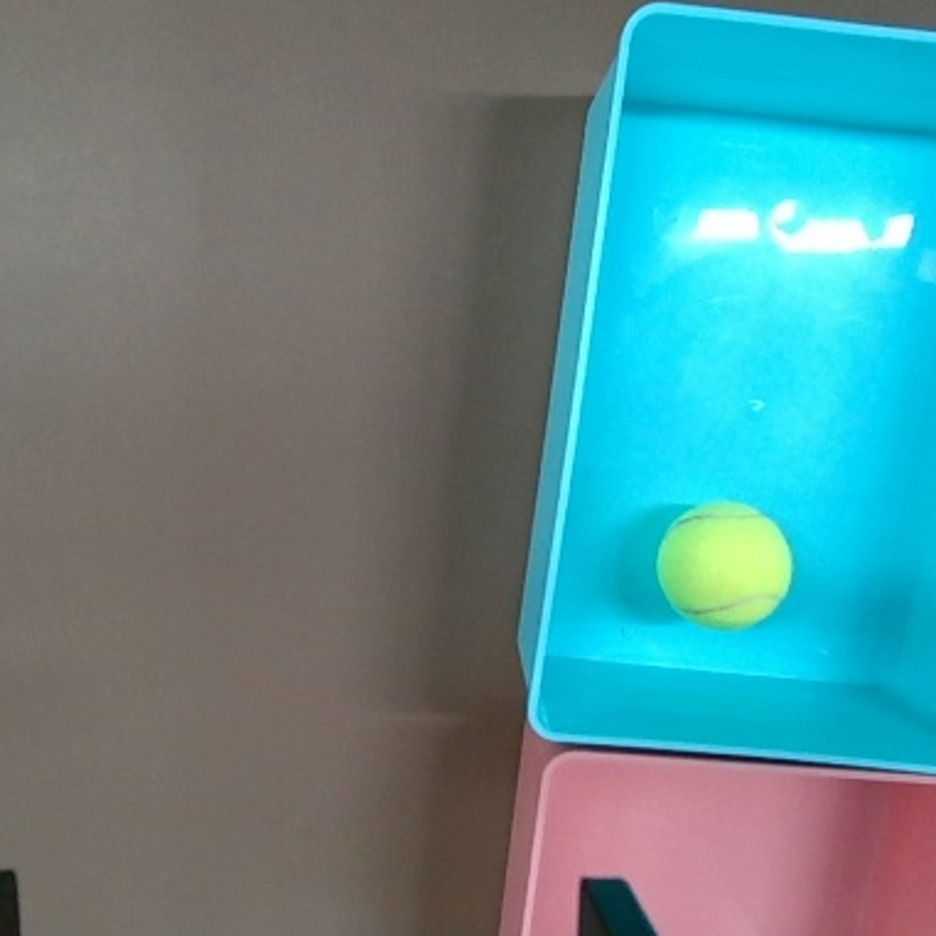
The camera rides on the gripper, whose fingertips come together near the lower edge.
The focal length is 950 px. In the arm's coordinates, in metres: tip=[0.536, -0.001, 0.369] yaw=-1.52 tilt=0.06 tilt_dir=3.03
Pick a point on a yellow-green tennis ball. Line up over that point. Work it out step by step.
Yellow-green tennis ball: at (725, 566)
Going straight down, the gripper lands at: (350, 540)
Gap right in the picture: about 0.189 m
Gap up in the picture: about -0.007 m
Picture right, in the arm's axes = (cos(yaw), sin(yaw)) = (cos(-1.52), sin(-1.52)) = (0.051, -0.999)
Picture up, in the arm's axes = (-sin(yaw), cos(yaw)) = (0.999, 0.051)
Move = gap right * picture right + gap up * picture up = 0.189 * (0.051, -0.999) + (-0.007) * (0.999, 0.051) = (0.003, -0.189) m
Goal = tip + move = (0.536, -0.001) + (0.003, -0.189) = (0.539, -0.190) m
Length of the move = sqrt(0.003^2 + (-0.189)^2) = 0.189 m
Lined up before moving (within 0.02 m)? 0.189 >= 0.02, so no
